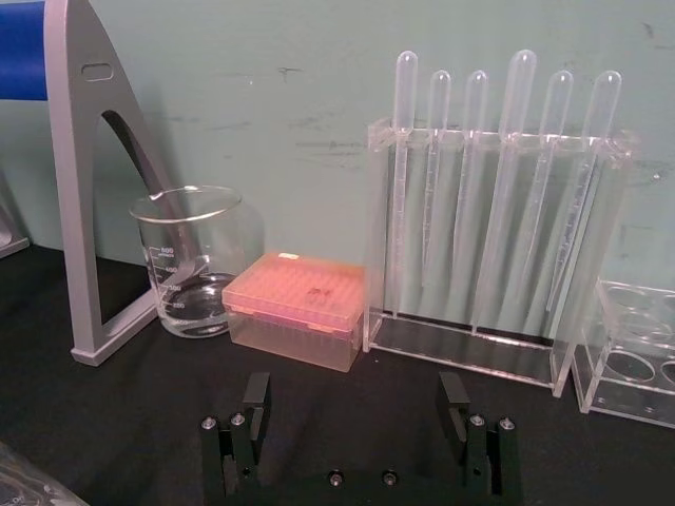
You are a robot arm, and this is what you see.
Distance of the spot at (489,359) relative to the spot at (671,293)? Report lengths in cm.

14.4 centimeters

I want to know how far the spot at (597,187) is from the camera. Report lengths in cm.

29.3 centimeters

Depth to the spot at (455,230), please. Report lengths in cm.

34.9 centimeters

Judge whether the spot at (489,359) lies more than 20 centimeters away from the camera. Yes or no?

yes

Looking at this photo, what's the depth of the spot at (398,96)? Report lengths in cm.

31.8 centimeters

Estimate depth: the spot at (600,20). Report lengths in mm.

261 millimeters

